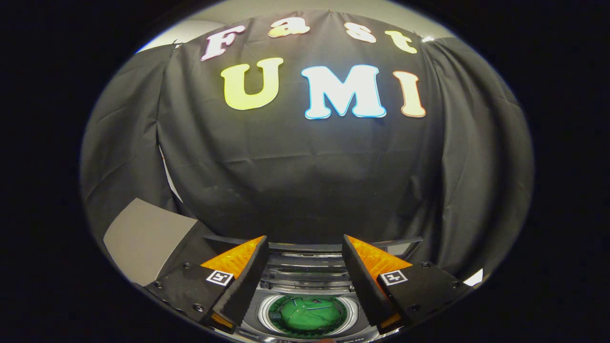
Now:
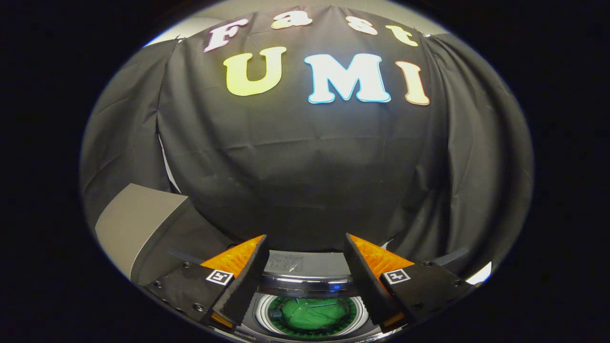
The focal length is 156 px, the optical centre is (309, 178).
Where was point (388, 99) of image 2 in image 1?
[383, 114]
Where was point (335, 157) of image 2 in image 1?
[330, 172]
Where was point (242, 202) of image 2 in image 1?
[242, 212]
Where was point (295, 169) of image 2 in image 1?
[292, 182]
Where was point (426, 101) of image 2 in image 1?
[422, 112]
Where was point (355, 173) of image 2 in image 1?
[350, 186]
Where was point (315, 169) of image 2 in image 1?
[312, 182]
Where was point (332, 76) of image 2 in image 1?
[328, 90]
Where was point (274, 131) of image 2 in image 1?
[272, 146]
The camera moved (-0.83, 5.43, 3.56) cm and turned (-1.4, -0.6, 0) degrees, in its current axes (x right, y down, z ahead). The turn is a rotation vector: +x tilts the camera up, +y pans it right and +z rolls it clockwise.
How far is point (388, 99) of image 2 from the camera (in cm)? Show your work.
Match in image 1: (383, 114)
Lens distortion: too large to triangulate
Estimated depth ≈ 55.6 cm
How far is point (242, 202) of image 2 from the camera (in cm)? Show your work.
Match in image 1: (242, 212)
Lens distortion: too large to triangulate
Estimated depth ≈ 81.9 cm
